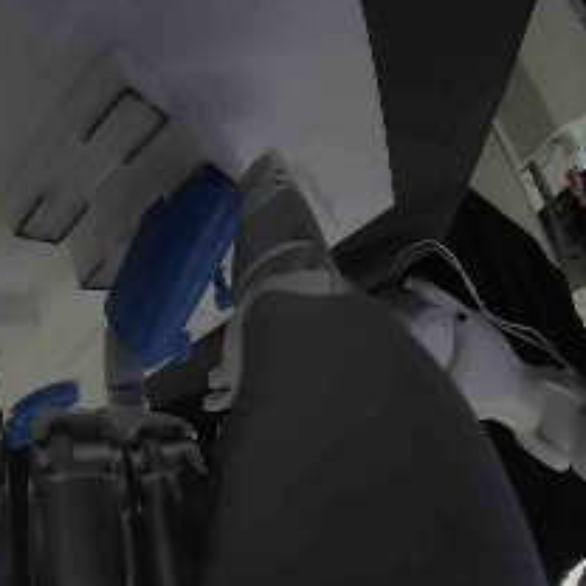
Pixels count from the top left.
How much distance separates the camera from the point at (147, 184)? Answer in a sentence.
The point at (147, 184) sits 4.7 inches from the camera.
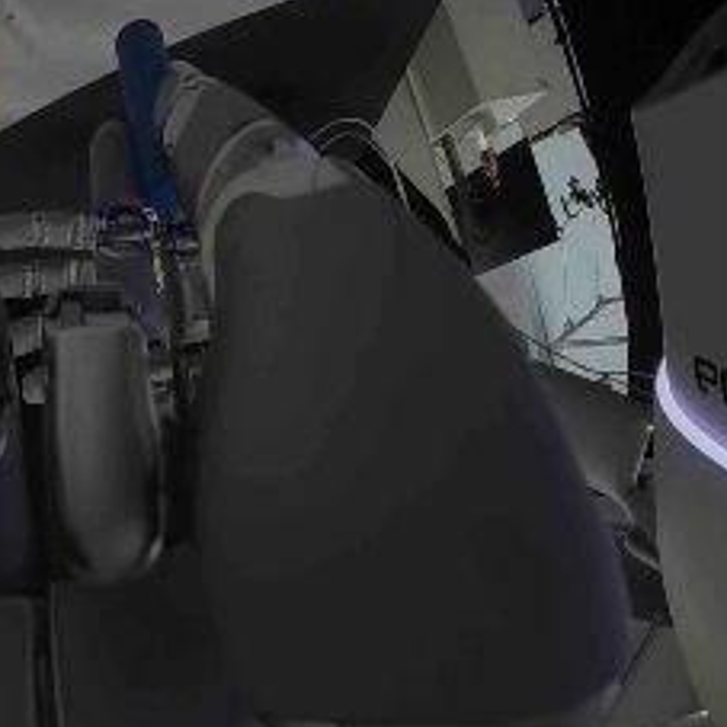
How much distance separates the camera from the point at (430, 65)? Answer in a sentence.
The point at (430, 65) sits 54.5 inches from the camera.
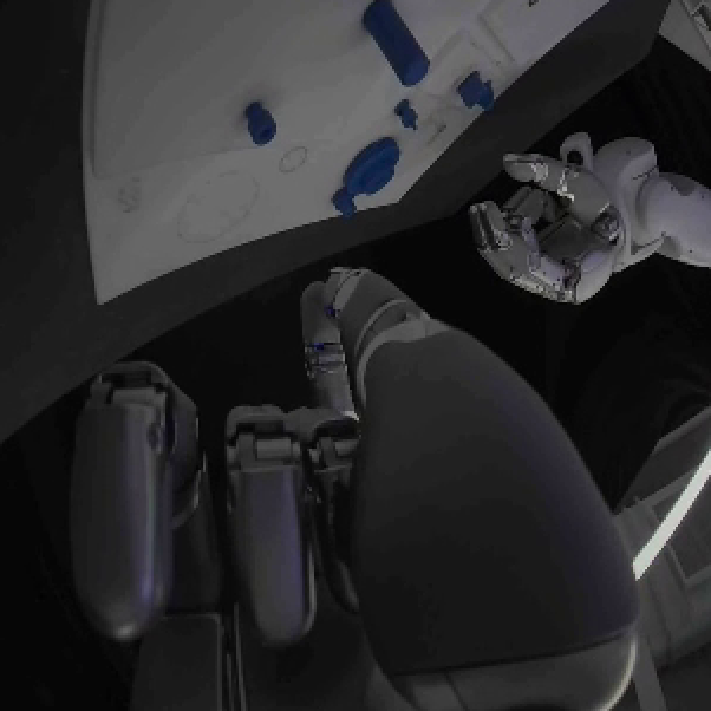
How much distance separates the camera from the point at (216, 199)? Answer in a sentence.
The point at (216, 199) sits 7.7 inches from the camera.
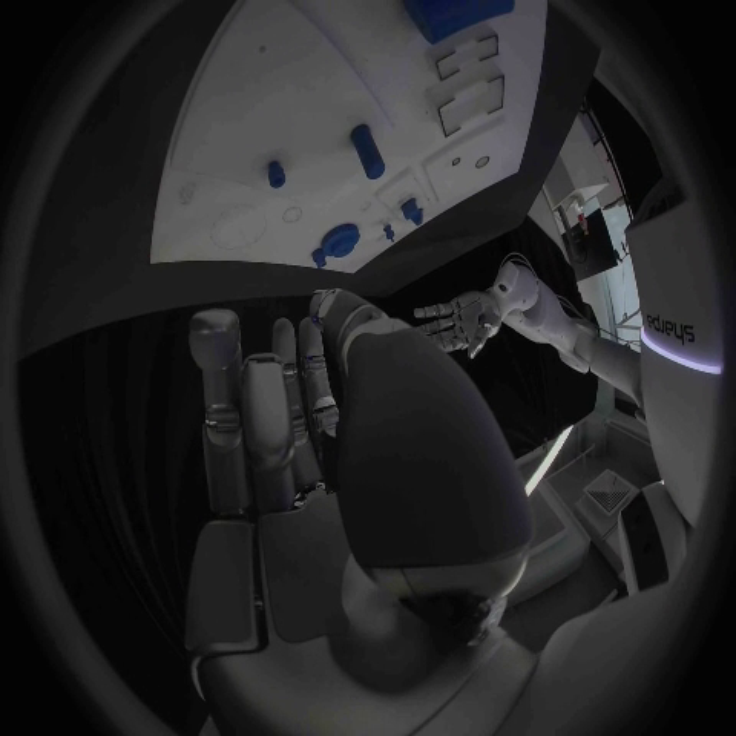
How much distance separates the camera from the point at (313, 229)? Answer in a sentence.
The point at (313, 229) sits 9.6 inches from the camera.
